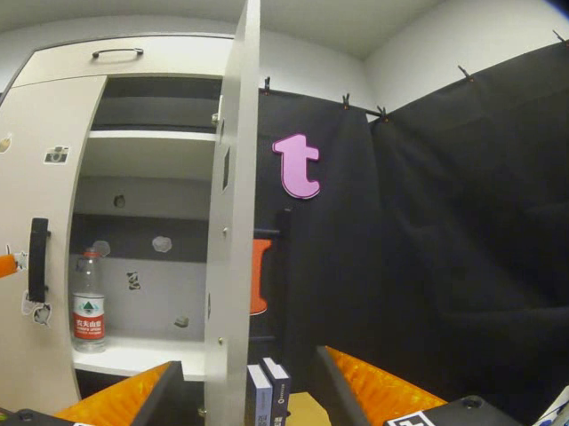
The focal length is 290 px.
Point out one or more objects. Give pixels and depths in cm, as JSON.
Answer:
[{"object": "cabinet", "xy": [114, 53], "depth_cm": 45.6}, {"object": "handle", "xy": [36, 260], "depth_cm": 29.8}, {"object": "bottle", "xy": [85, 301], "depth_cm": 42.9}]

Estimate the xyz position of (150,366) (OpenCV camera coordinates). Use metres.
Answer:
(-0.248, 0.335, 0.423)

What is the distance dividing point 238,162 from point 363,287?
3.235 feet

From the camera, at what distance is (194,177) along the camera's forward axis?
0.732m

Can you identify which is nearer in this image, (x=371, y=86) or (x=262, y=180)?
(x=262, y=180)

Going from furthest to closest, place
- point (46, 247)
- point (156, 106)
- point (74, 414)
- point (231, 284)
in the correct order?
point (156, 106) > point (46, 247) > point (231, 284) > point (74, 414)

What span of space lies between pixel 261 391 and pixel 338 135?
44.64 inches

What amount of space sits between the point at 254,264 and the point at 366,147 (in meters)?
0.756

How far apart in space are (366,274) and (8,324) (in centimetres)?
114.0

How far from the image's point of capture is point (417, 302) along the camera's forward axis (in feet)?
3.086

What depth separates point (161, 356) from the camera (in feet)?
1.605

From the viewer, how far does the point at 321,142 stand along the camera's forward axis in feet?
3.841

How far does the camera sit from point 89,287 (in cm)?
44.6

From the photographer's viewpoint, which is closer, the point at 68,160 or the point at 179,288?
the point at 68,160

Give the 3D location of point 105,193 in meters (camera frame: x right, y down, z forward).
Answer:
(-0.491, -0.071, 0.672)

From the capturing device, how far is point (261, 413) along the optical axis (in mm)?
534

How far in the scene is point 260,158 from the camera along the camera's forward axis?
3.476 ft

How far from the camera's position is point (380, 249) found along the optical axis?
3.651ft
